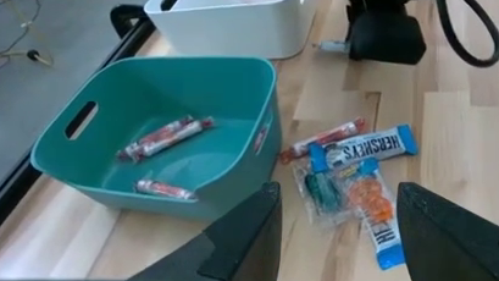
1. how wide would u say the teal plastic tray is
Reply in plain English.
I'd say 21.4 centimetres.
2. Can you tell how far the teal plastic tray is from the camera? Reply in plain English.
About 42.8 centimetres.
